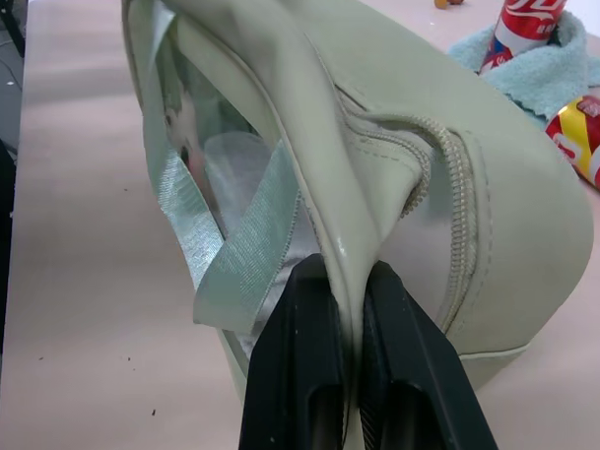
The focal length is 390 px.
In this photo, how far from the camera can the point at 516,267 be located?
0.103 metres

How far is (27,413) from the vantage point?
187 millimetres

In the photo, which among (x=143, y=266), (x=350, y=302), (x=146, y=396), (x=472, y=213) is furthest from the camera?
(x=143, y=266)

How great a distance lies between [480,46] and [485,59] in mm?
34

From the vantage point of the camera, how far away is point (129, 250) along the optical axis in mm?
262

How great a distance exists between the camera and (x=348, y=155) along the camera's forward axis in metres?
0.084

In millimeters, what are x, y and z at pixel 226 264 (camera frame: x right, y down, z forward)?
(-25, 14, 133)

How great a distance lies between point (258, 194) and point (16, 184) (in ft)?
0.972

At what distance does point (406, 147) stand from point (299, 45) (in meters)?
0.038

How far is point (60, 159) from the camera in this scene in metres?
0.334

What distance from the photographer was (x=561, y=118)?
0.331 m

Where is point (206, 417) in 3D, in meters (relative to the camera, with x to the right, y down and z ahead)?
(-0.045, 0.094, 0.187)

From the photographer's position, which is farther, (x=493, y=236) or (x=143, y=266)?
(x=143, y=266)

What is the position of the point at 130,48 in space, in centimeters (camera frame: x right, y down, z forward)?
(-8.6, -9.0, 19.6)

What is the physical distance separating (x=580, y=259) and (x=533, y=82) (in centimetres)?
33.5

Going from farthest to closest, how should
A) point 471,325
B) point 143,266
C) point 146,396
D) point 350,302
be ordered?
point 143,266, point 146,396, point 471,325, point 350,302

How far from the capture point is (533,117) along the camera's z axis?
0.376 metres

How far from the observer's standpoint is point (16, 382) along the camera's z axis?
19.7 centimetres

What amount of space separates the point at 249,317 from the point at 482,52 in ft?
1.480

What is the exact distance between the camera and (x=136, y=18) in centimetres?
18.2

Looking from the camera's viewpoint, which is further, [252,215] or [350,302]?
[252,215]

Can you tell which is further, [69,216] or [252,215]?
[69,216]

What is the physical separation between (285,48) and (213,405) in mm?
168
